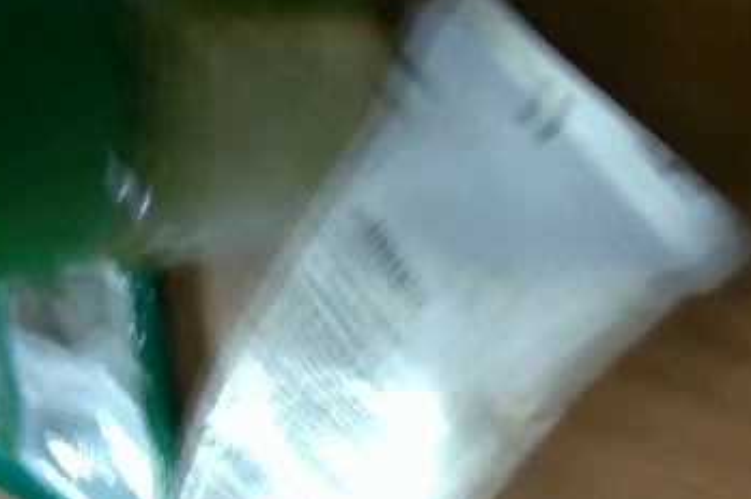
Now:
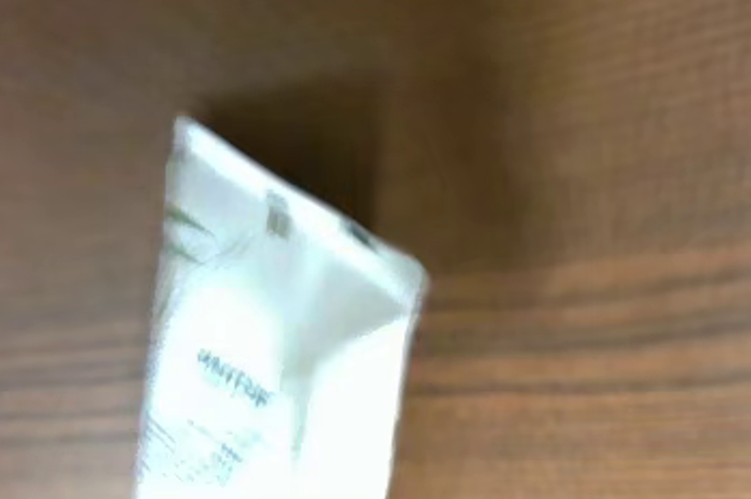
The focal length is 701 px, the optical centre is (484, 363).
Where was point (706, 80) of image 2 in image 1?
out of view
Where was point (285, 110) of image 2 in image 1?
out of view
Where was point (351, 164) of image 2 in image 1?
out of view
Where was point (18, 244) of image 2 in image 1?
out of view
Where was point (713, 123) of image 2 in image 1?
out of view
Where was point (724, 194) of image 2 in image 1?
out of view
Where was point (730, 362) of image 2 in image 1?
out of view
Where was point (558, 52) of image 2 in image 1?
out of view
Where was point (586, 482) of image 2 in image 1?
out of view
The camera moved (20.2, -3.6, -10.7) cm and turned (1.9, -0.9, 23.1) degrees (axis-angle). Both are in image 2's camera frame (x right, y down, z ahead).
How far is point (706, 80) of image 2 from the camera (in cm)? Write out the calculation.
Match in image 1: out of view, so can't triangulate
Estimated depth ≈ 11.5 cm
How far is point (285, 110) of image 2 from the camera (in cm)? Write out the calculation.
Match in image 1: out of view, so can't triangulate
Estimated depth ≈ 14.4 cm
